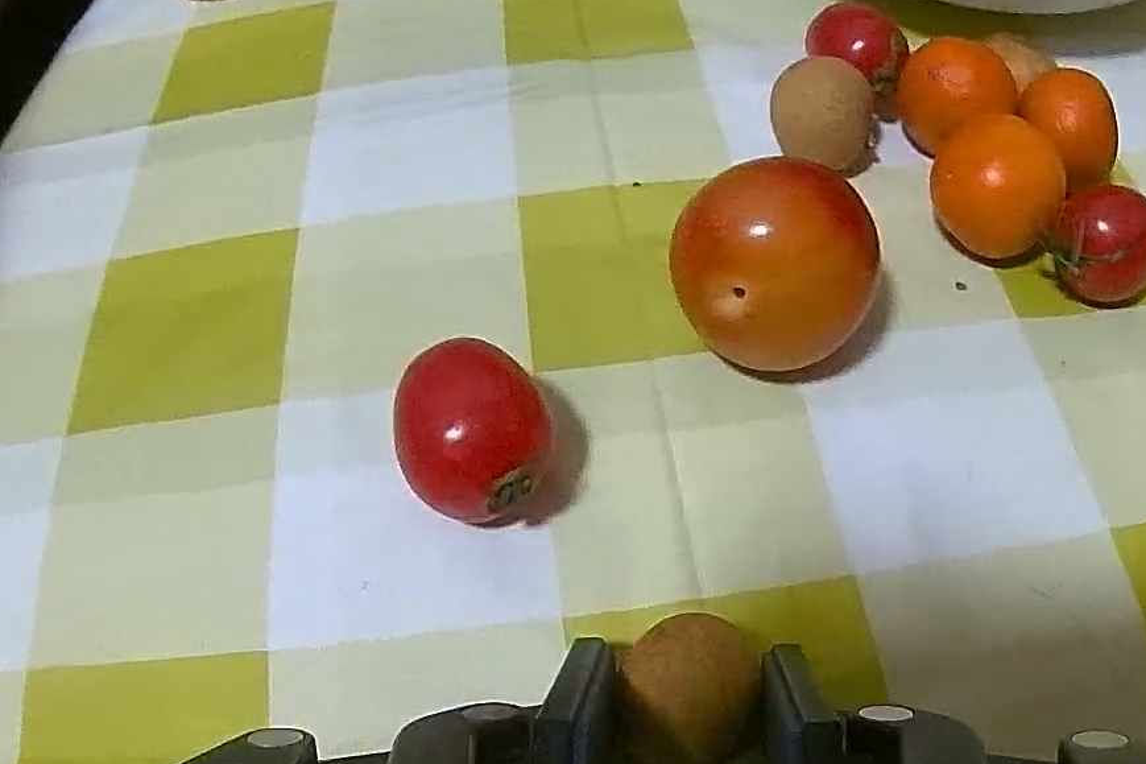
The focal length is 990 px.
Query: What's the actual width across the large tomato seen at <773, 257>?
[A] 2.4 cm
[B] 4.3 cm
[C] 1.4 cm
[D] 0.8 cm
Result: B
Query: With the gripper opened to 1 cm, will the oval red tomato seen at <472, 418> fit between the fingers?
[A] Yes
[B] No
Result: B
